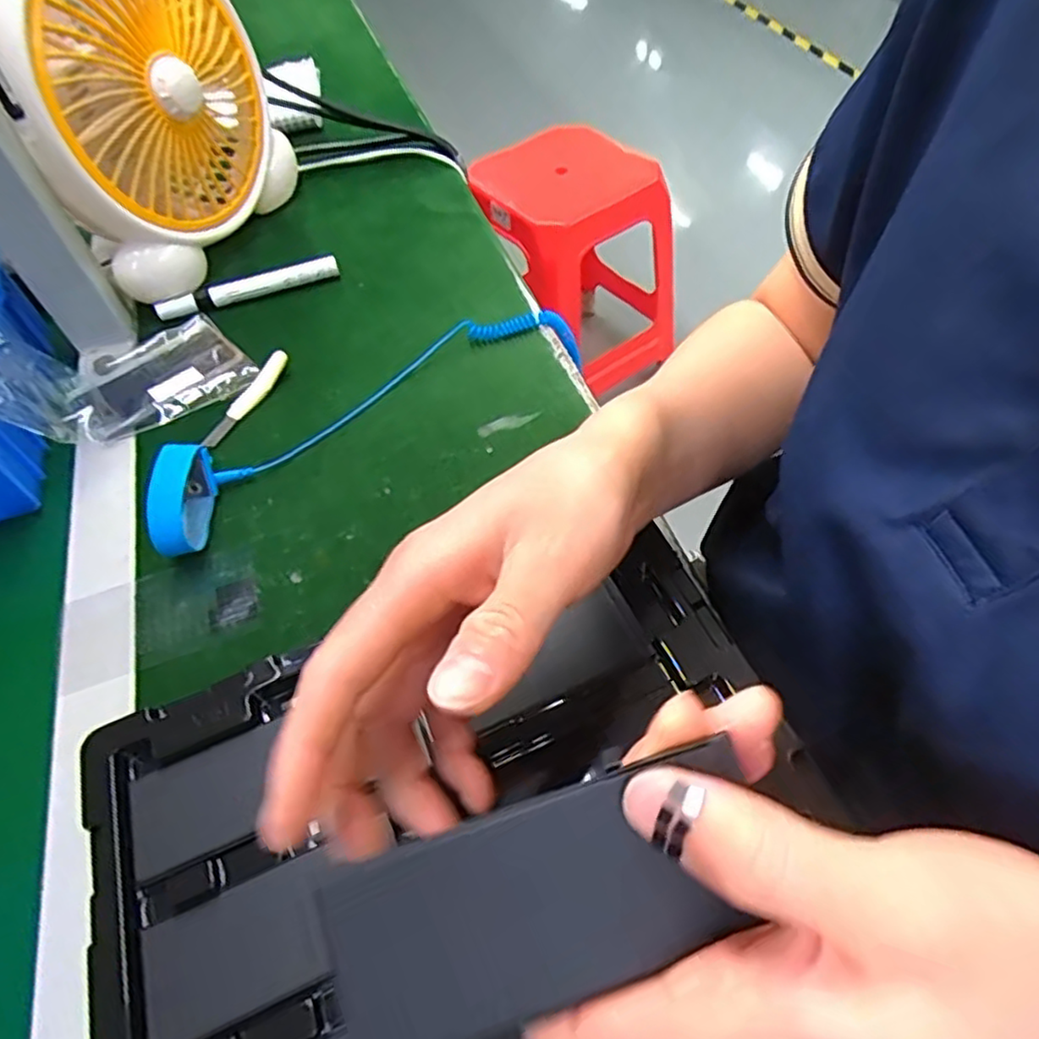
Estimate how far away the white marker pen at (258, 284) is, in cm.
53.2
